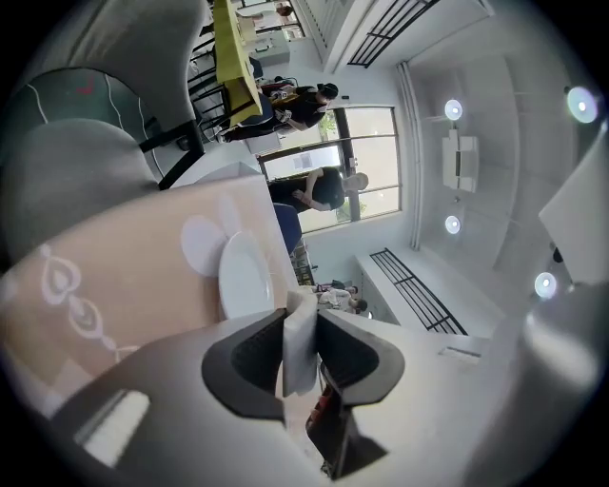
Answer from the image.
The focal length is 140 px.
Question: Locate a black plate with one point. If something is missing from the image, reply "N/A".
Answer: N/A

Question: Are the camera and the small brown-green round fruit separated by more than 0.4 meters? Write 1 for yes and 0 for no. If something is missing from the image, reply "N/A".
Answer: N/A

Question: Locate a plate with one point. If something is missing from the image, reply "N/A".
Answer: (242, 277)

